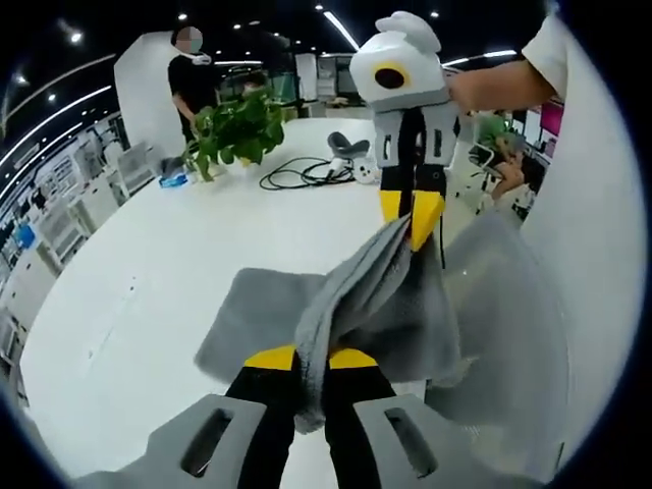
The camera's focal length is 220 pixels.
Depth estimate for the white table at (183, 234), please. Use centimetres. Return JSON. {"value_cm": 48.6}
Depth to the grey towel at (372, 306), please. Use centimetres. Return JSON. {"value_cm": 13.2}
I want the one farther from the camera, the potted plant at (237, 127) or the spot at (350, 103). Return JSON. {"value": "spot at (350, 103)"}
Answer this for the image: the spot at (477, 213) closer to the camera than the spot at (273, 338)? Return JSON. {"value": false}
